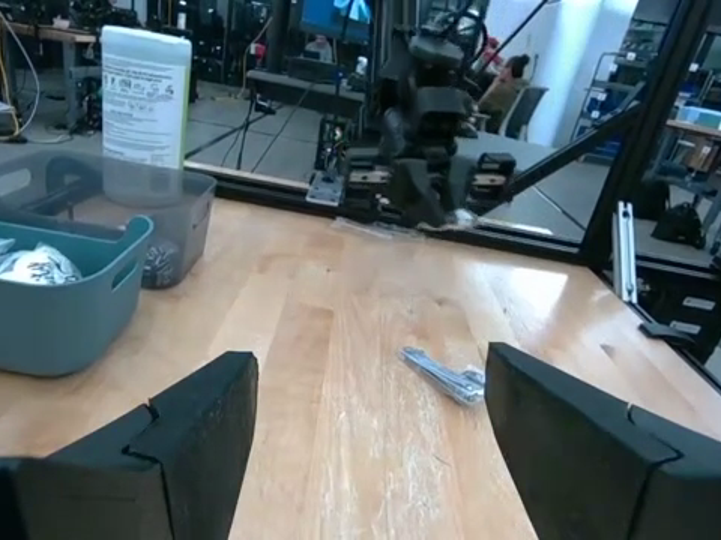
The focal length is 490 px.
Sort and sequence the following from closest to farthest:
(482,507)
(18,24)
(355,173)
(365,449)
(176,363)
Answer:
(482,507)
(365,449)
(176,363)
(355,173)
(18,24)

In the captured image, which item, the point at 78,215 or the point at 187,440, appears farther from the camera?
the point at 78,215

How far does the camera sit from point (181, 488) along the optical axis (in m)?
0.061

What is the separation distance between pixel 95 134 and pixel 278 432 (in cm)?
415.5

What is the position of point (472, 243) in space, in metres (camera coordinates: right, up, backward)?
(0.165, 0.039, -0.743)

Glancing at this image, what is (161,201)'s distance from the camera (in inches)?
20.25

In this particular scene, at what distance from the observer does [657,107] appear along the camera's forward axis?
66.1 centimetres

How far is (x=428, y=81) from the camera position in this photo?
0.530 meters

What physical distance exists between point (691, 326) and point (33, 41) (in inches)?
190.00

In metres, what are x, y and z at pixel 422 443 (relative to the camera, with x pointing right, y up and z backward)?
(0.041, -0.118, -0.332)

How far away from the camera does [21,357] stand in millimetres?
295

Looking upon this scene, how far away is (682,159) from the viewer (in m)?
4.046

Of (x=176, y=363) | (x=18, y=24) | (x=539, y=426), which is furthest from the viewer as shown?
(x=18, y=24)

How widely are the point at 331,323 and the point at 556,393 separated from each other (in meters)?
0.378

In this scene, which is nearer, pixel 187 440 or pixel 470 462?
pixel 187 440

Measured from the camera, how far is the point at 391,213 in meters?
0.754

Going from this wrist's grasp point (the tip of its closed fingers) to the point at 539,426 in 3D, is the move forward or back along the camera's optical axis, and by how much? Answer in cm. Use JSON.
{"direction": "back", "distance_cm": 2.5}

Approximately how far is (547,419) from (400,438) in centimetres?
26.5

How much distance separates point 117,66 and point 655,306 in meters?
0.817

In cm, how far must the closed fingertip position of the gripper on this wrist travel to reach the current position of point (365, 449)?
22.8

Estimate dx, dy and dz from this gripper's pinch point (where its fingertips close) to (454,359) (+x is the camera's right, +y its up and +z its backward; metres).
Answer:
(0.080, -0.059, -0.328)

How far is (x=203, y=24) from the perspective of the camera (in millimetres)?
4115

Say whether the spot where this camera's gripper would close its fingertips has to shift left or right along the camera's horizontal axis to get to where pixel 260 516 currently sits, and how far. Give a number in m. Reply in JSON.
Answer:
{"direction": "left", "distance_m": 0.055}

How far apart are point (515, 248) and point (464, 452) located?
0.473 m

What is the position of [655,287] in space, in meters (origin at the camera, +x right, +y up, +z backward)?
(0.438, -0.026, -0.754)

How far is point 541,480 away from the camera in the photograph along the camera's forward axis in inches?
3.34

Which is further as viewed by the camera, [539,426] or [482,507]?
[482,507]
